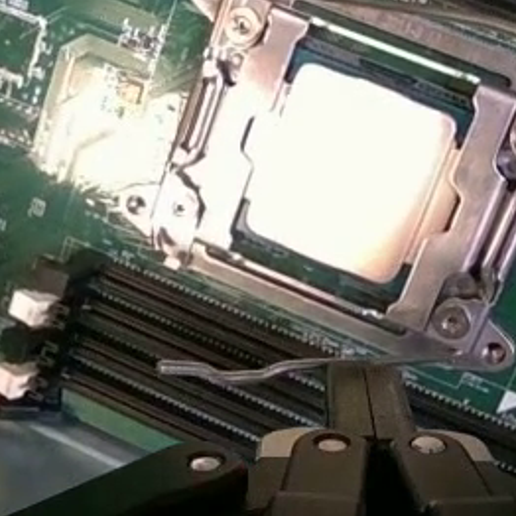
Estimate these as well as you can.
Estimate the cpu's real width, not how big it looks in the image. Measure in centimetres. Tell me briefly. Maybe 3.9 cm.
